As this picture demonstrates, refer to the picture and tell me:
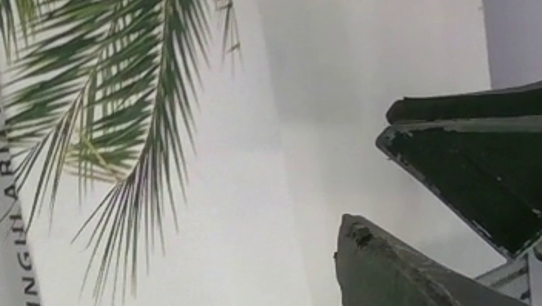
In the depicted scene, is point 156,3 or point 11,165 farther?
point 156,3

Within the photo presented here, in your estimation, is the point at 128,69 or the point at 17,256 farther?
the point at 128,69

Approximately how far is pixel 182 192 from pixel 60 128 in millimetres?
74

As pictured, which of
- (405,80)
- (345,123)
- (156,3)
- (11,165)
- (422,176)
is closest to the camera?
(11,165)

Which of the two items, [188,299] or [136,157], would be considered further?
[188,299]

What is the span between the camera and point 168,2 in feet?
1.029

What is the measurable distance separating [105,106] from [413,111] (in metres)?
0.177

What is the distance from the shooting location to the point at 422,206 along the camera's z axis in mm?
629

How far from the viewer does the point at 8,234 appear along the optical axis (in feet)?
0.806

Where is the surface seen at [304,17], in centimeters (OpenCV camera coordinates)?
(2.2, -9.8, 48.8)

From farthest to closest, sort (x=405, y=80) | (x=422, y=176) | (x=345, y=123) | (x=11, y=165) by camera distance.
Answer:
(x=405, y=80)
(x=345, y=123)
(x=422, y=176)
(x=11, y=165)

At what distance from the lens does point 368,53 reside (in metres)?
0.566

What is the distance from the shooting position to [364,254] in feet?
0.427

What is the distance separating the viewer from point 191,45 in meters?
0.324

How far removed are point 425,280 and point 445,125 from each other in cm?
22.4

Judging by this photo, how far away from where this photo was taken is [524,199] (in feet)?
1.033

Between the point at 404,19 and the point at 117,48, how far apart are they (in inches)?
15.92

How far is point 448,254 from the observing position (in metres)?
0.674

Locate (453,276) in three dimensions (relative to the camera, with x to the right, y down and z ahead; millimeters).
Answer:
(28, 19, 110)

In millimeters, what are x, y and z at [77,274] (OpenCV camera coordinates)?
(-78, 49, 260)

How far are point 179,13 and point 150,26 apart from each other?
23 millimetres

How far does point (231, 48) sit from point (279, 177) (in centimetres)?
7.8

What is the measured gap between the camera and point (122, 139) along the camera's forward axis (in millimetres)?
282
